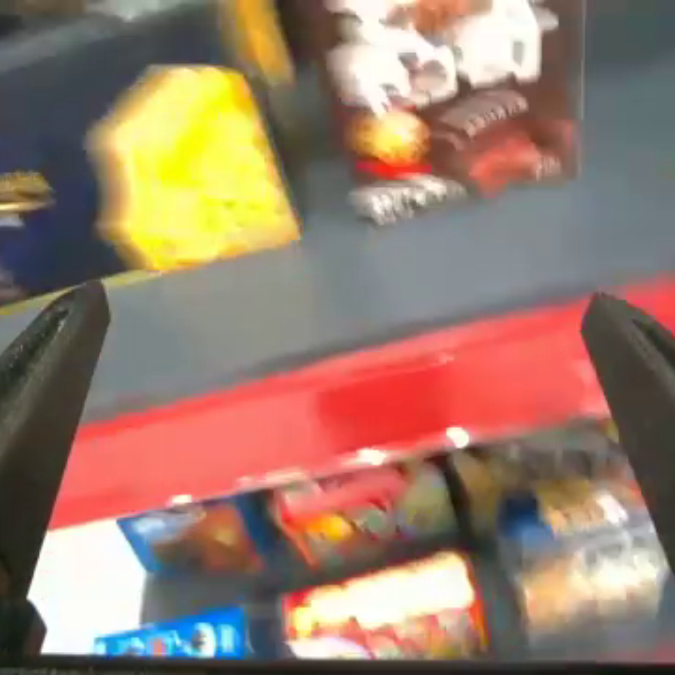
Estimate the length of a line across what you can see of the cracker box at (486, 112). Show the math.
True span ≈ 9.2 cm
Edges: (336, 112), (578, 112)
Span in the image = 578 - 336 = 242 px
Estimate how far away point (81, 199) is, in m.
0.25
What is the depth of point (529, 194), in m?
0.25
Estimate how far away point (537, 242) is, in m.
0.23
